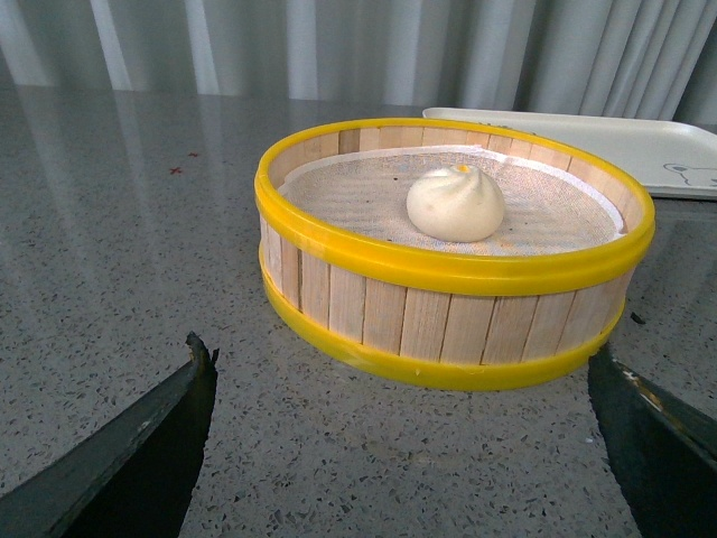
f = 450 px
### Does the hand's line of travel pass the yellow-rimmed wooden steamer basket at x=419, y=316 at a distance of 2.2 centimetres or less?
no

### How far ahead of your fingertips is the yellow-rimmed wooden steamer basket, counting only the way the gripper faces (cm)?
about 7.3 centimetres

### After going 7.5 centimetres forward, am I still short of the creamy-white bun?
yes

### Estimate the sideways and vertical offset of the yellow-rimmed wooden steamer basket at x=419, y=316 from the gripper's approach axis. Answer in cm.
right 1.6 centimetres, then down 3.6 centimetres

